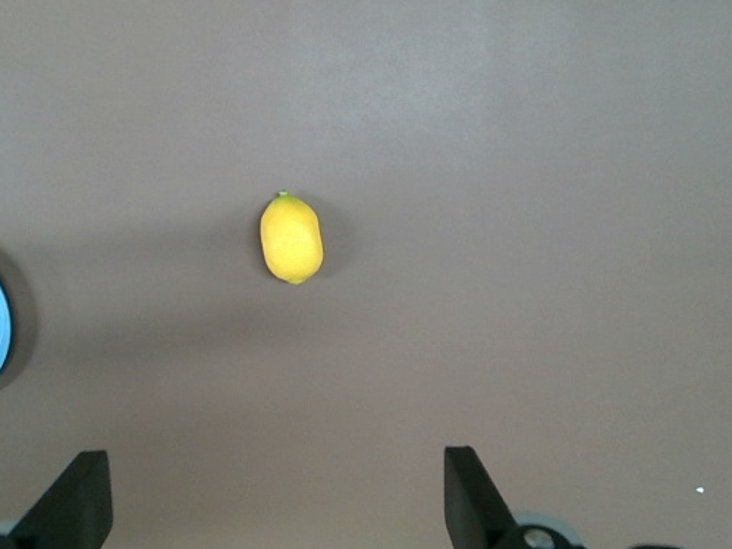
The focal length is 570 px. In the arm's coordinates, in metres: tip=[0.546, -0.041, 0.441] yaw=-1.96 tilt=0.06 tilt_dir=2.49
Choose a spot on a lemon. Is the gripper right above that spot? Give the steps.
Lemon: pixel (291, 240)
Spot straight below the gripper: (306, 244)
Error right in the picture ≈ -0.015 m
Error up in the picture ≈ 0.004 m
Picture right, in the arm's axes = (cos(yaw), sin(yaw)) = (cos(-1.96), sin(-1.96)) = (-0.379, -0.925)
Picture up, in the arm's axes = (-sin(yaw), cos(yaw)) = (0.925, -0.379)
Move = error right · picture right + error up · picture up = -0.015 · (-0.379, -0.925) + 0.004 · (0.925, -0.379) = (0.009, 0.012) m
Goal = tip + move = (0.546, -0.041) + (0.009, 0.012) = (0.555, -0.029) m
Distance to move = √(0.009² + 0.012²) = 0.015 m
Lined up (within 0.02 m)? 0.015 < 0.02, so yes
